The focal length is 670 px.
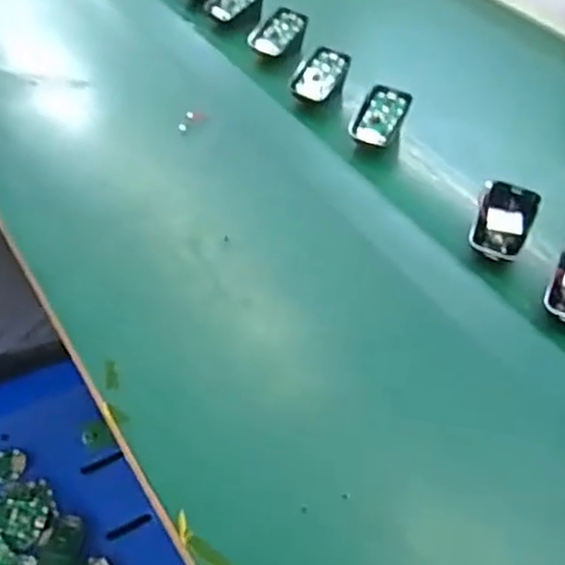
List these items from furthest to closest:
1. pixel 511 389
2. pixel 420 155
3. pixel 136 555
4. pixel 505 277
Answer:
pixel 420 155 > pixel 136 555 > pixel 505 277 > pixel 511 389

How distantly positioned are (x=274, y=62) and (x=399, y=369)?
405 millimetres

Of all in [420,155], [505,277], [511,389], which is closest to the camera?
[511,389]

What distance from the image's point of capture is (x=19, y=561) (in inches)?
23.41

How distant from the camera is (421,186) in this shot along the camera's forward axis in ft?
2.08

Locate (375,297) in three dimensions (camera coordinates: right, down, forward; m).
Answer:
(0.082, 0.013, 0.584)

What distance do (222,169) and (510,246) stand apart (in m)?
0.27

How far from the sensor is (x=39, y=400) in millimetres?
681

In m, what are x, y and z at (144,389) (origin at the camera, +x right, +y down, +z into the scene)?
(-0.122, 0.095, 0.598)

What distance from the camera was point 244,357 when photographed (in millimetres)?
609

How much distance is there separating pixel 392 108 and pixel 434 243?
153mm

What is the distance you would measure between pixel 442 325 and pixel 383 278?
0.07 m

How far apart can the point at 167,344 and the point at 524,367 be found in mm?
305

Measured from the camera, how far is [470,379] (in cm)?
52.9

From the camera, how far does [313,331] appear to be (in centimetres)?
60.0

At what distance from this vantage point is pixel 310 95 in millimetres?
695

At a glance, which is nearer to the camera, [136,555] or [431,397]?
[431,397]

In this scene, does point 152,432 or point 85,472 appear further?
point 85,472

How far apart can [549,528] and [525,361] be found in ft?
0.39

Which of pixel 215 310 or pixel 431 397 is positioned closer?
pixel 431 397

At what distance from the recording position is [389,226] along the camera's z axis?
0.61m

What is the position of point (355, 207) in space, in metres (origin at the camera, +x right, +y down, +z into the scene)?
(0.068, -0.070, 0.622)

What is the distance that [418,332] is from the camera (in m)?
0.56
